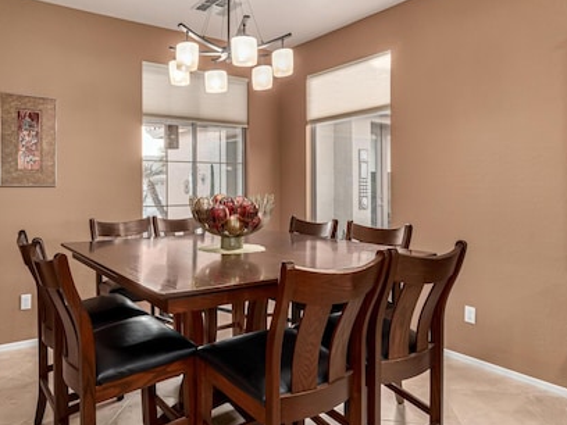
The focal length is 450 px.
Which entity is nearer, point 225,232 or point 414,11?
point 225,232

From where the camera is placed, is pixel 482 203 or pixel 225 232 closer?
pixel 225 232

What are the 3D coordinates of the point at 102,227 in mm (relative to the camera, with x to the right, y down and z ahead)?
(-1261, 101, 3005)

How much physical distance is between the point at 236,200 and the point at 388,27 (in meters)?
2.42

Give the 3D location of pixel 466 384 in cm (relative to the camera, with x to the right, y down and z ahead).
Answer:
(114, 108, 305)

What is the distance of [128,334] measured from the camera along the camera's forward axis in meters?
1.87

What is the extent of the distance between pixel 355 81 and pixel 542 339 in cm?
248

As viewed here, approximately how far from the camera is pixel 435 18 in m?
3.48

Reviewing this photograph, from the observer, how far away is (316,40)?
4518 millimetres

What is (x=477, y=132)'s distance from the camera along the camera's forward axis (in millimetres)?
3292

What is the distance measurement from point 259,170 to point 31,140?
2.28 meters

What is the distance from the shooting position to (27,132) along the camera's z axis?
329 cm

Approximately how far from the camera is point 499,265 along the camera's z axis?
3.22 metres

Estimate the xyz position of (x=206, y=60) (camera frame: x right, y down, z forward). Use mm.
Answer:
(-759, -1488, 4280)

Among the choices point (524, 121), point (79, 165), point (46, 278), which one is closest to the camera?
point (46, 278)

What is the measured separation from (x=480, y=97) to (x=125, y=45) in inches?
113

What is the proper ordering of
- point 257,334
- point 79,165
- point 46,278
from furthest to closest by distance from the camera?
point 79,165
point 257,334
point 46,278

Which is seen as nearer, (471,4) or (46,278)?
(46,278)

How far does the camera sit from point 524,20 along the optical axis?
3.01m

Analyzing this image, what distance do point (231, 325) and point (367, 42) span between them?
266 cm

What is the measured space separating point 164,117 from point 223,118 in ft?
2.15

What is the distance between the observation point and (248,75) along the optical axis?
466 cm

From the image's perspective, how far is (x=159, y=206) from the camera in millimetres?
4165
